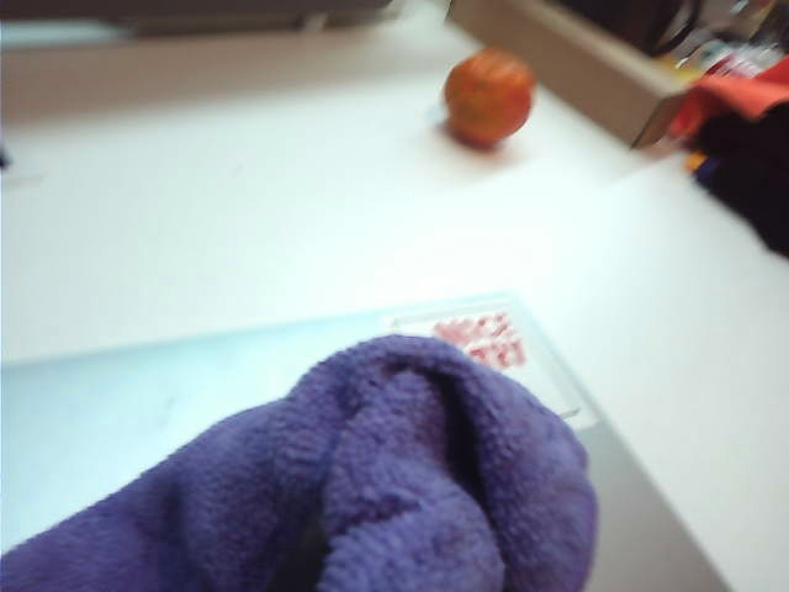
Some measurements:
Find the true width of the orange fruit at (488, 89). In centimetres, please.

8.1 centimetres

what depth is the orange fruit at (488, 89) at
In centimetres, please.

47.4 centimetres

